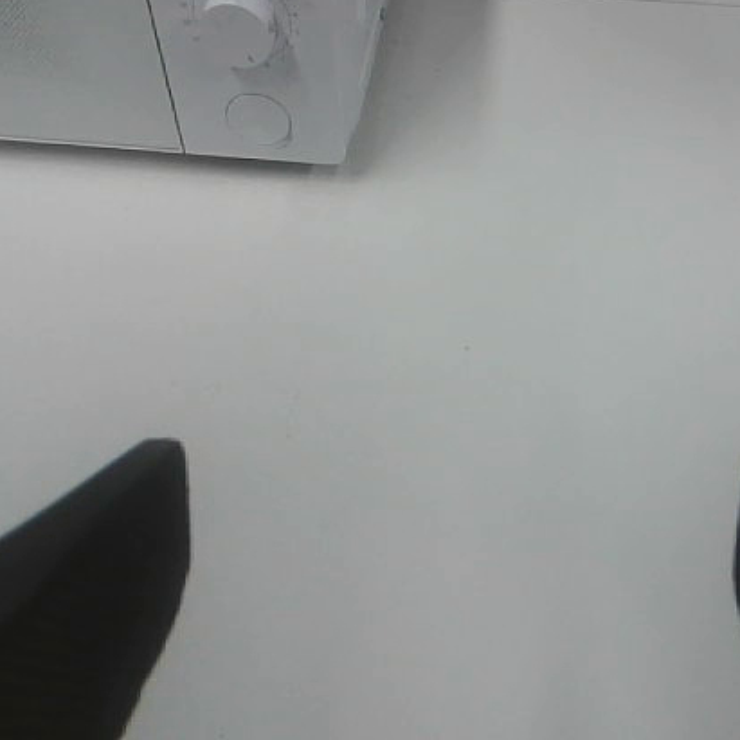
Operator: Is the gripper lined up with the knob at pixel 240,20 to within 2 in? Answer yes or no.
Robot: No
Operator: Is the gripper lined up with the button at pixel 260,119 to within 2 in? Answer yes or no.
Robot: No
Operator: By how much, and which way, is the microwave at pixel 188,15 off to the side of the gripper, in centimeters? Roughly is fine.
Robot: Left 14 cm
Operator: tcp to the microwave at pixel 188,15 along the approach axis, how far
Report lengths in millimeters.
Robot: About 372 mm
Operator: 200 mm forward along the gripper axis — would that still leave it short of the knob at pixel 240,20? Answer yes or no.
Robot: Yes
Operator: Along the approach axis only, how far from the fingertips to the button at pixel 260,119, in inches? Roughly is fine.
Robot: About 16 in
